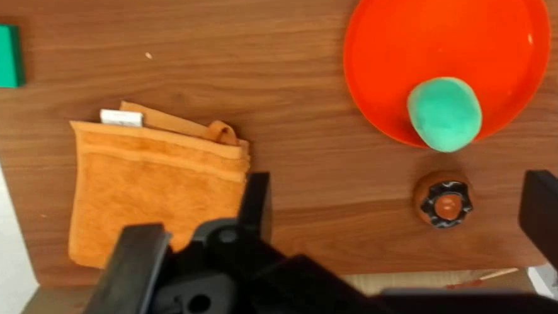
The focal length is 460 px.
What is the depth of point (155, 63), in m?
0.462
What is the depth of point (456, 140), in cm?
40.9
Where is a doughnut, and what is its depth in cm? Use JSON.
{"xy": [436, 203], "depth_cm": 47.7}
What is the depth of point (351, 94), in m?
0.446
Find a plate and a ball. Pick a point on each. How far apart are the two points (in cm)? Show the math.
Plate: pixel (448, 12), depth ≈ 43.0 cm
Ball: pixel (444, 113), depth ≈ 40.2 cm
Offset in the image plane ≈ 9.6 cm
Depth offset = 43.0 - 40.2 = 2.8 cm
Total distance = sqrt(offset in the image plane^2 + depth offset^2) = sqrt(9.6^2 + 2.8^2) = 10.0 cm
